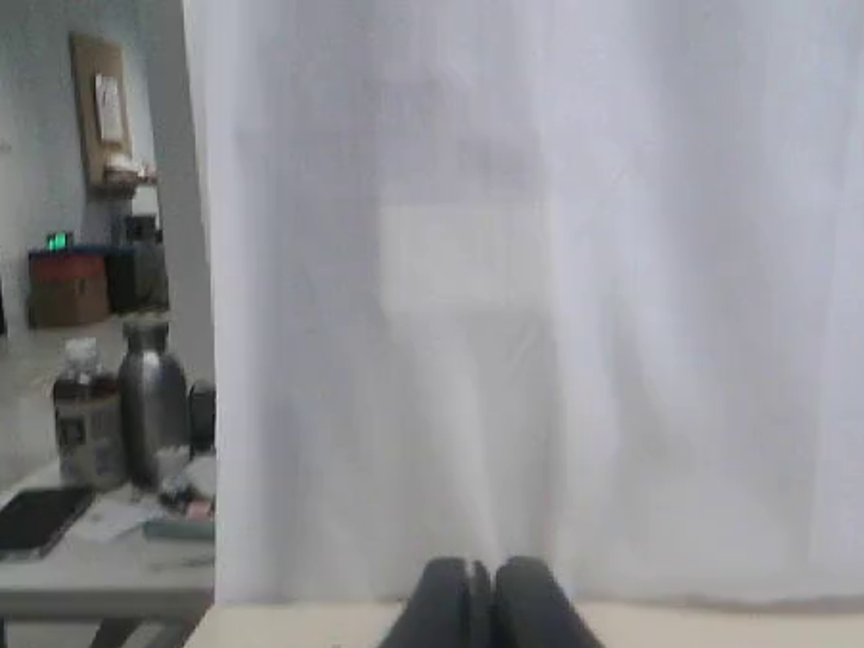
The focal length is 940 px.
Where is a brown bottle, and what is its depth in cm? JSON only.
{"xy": [83, 393], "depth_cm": 102.9}
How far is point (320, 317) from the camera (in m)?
0.665
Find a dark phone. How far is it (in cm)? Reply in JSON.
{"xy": [23, 532], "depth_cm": 91.0}
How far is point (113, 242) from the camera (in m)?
4.922
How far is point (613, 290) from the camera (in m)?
0.657
